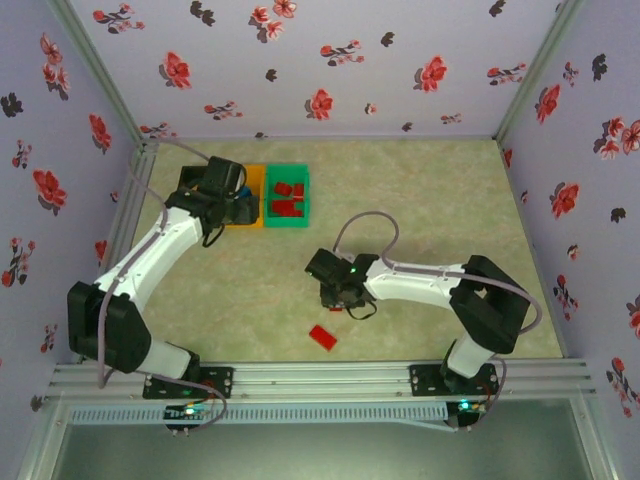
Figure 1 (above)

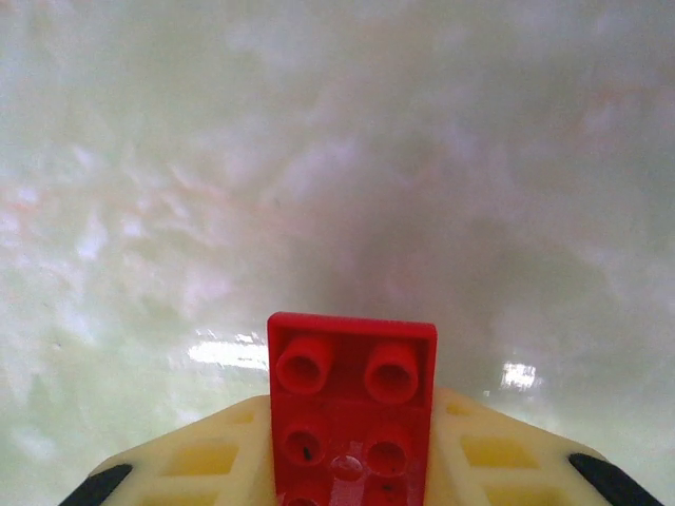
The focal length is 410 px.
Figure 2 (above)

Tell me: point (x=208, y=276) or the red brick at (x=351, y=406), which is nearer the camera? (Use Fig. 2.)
That's the red brick at (x=351, y=406).
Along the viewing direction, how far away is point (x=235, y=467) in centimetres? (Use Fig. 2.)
Roughly 6.3 centimeters.
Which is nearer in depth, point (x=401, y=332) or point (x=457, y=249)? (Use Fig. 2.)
The nearer one is point (x=401, y=332).
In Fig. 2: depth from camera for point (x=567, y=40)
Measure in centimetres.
Its depth is about 9.3 centimeters.
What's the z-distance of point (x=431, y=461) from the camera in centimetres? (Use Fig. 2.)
Maybe 6.9 centimeters.
